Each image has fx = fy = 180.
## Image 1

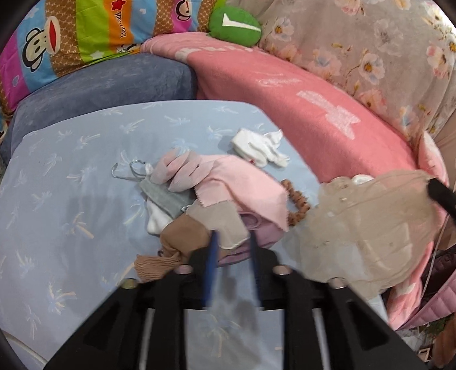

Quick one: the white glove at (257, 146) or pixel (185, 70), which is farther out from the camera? pixel (185, 70)
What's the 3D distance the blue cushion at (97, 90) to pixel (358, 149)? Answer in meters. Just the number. 0.743
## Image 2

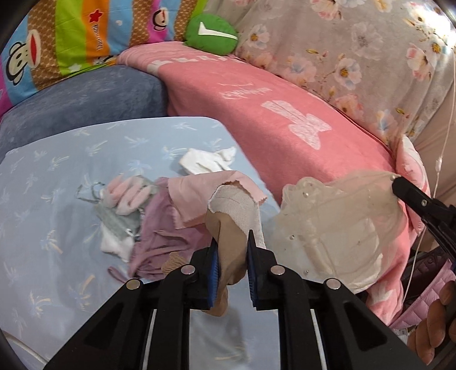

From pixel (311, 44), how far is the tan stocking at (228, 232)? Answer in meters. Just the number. 1.074
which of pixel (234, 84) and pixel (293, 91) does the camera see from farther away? pixel (293, 91)
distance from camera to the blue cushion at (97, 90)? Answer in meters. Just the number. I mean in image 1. 0.382
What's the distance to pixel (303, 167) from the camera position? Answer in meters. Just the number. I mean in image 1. 0.328
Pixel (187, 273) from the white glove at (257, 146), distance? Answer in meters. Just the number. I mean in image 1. 0.253
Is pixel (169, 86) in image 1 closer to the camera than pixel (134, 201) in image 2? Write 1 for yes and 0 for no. 0
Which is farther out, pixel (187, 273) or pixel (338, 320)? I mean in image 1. pixel (187, 273)
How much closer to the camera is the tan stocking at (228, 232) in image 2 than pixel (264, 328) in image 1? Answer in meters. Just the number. 0.034
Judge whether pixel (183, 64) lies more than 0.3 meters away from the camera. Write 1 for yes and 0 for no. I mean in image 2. 1
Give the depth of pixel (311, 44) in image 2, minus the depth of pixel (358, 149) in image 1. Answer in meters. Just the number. 0.310
